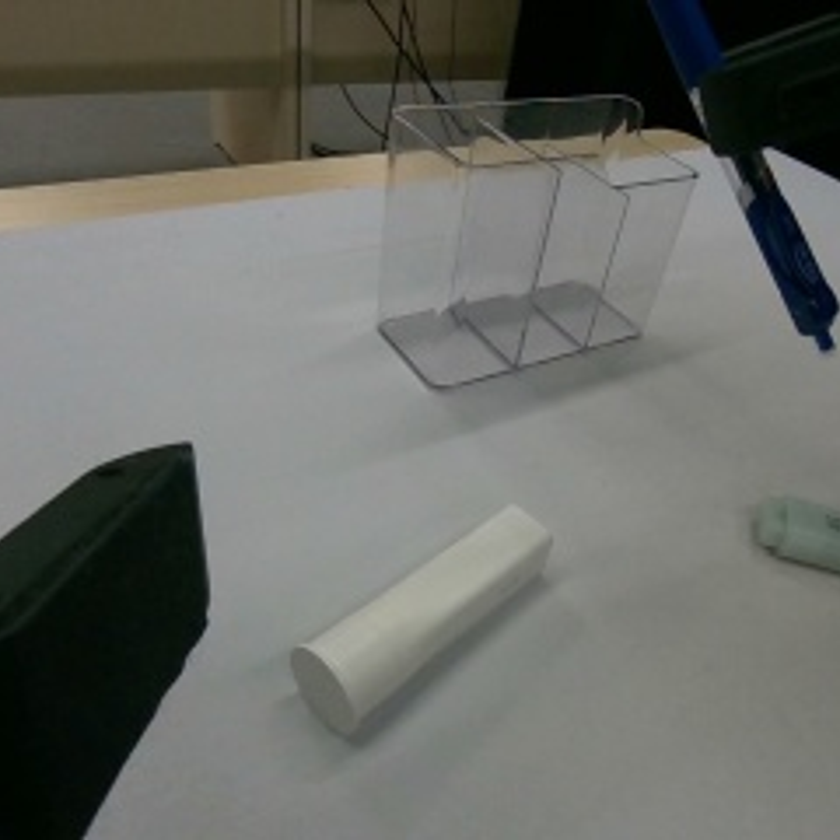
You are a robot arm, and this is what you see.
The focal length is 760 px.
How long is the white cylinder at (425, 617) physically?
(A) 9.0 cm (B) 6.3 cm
A
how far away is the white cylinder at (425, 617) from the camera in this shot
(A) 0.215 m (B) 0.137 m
A
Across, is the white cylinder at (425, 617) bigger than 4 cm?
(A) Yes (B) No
B
